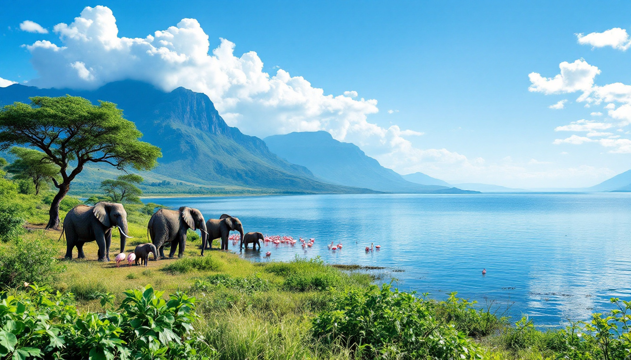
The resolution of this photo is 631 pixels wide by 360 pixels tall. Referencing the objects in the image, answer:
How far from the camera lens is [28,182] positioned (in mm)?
54844

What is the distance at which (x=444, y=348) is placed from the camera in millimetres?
5203

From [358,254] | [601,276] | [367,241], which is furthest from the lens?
[367,241]

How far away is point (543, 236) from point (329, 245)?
30.6 meters

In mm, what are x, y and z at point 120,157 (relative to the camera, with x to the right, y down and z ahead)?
(-16335, -1872, 27422)

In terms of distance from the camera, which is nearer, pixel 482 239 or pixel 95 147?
pixel 95 147

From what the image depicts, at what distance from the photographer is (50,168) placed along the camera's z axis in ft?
140

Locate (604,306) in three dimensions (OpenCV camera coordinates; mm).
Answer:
(14826, 6481, 16734)

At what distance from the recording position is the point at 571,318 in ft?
48.4

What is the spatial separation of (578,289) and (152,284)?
78.4 feet

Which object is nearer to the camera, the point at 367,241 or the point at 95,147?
the point at 95,147

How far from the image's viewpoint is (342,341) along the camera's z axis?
6270 mm

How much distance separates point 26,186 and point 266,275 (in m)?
56.4

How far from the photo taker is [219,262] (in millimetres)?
19406

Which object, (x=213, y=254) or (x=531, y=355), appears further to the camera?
(x=213, y=254)

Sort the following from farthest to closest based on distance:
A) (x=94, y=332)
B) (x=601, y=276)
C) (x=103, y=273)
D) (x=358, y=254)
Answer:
(x=358, y=254)
(x=601, y=276)
(x=103, y=273)
(x=94, y=332)

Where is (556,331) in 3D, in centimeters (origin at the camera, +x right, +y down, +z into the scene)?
(799, 504, 1085)

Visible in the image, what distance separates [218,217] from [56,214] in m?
43.4

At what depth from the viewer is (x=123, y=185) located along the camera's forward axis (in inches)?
2689

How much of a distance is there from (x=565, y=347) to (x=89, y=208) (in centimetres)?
2074

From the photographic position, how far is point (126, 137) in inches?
1026

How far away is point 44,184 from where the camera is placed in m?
60.4

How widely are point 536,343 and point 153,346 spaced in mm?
9923
